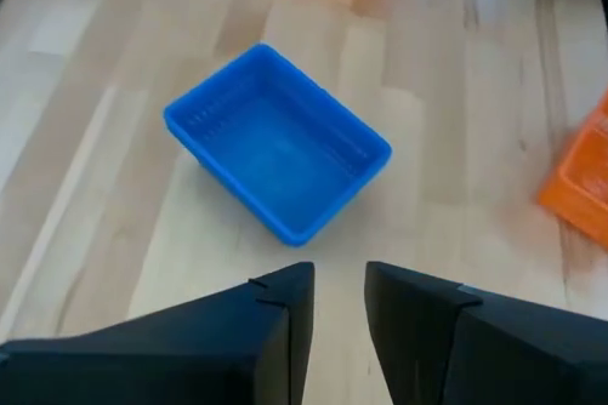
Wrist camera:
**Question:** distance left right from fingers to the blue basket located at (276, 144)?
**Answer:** left: 1.5 in

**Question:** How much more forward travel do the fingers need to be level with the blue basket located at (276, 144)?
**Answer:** 11.3 in

